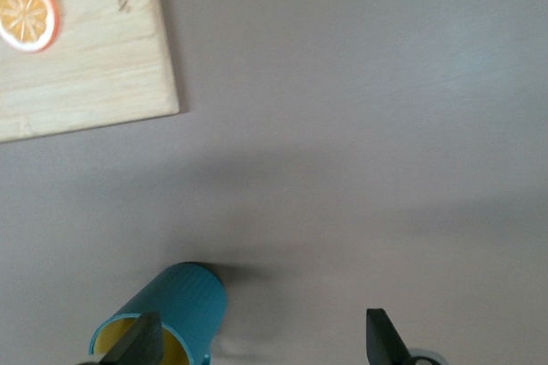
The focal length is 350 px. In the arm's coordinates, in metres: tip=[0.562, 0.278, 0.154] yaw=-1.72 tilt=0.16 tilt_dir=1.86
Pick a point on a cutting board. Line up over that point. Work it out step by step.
Cutting board: pixel (106, 73)
Where the gripper would land: (298, 224)
Error right in the picture ≈ -0.164 m
Error up in the picture ≈ 0.135 m
Picture right, in the arm's axes = (cos(yaw), sin(yaw)) = (cos(-1.72), sin(-1.72)) = (-0.149, -0.989)
Picture up, in the arm's axes = (-sin(yaw), cos(yaw)) = (0.989, -0.149)
Move = error right × picture right + error up × picture up = -0.164 × (-0.149, -0.989) + 0.135 × (0.989, -0.149) = (0.158, 0.142) m
Goal = tip + move = (0.562, 0.278) + (0.158, 0.142) = (0.720, 0.420) m
Length of the move = √(0.158² + 0.142²) = 0.212 m
Lined up before the move (within 0.02 m)? 0.212 ≥ 0.02, so no
